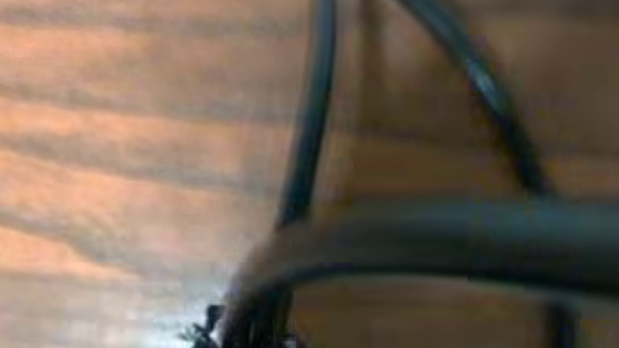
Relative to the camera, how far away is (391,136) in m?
0.115

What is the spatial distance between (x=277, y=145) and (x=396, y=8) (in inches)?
1.40

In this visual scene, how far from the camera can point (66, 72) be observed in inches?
4.96

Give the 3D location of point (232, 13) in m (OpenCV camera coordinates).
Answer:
(-0.016, -0.034, 0.121)

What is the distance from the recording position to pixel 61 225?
0.125 meters

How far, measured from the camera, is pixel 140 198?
122 millimetres

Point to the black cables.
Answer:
[321,77]

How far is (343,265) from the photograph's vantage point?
11.5cm

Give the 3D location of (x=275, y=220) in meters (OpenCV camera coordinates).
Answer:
(-0.007, 0.009, 0.118)

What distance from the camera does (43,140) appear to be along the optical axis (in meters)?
0.126

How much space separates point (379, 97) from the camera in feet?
0.380

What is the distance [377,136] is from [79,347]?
79 mm

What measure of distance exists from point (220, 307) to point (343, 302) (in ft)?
0.083

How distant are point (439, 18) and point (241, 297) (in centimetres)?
6.7

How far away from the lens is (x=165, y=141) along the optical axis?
0.122 meters
